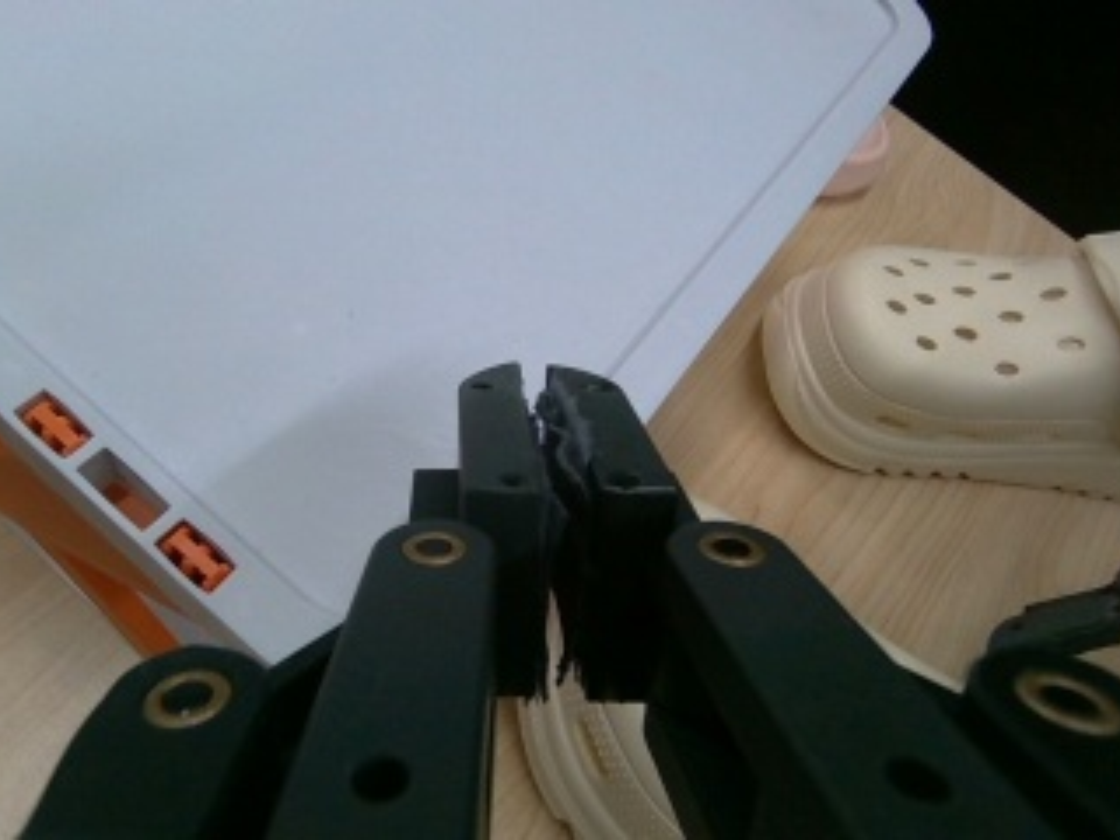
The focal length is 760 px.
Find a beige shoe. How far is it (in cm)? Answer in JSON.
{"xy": [995, 369], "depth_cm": 30.8}
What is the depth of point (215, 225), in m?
0.12
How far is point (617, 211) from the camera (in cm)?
14.7
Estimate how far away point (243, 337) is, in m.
0.12
